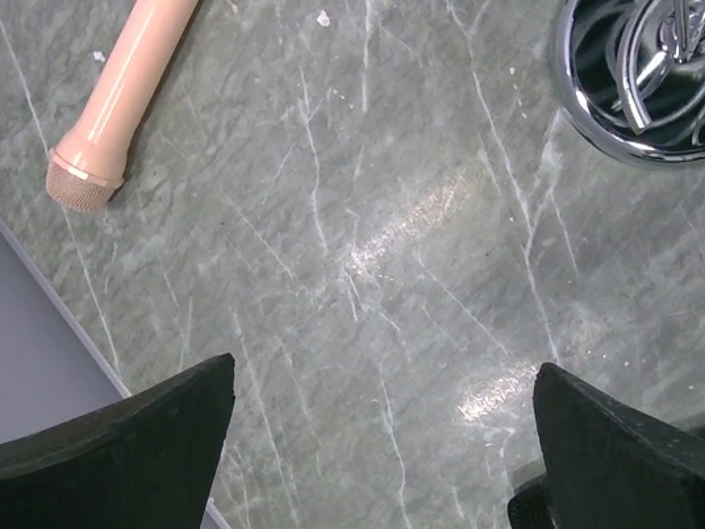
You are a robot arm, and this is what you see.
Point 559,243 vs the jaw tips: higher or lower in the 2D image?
higher
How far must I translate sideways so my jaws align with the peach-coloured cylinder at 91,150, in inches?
left: 8.8
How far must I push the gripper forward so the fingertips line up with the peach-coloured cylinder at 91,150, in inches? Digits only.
9.4
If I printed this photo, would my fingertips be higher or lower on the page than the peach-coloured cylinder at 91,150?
lower
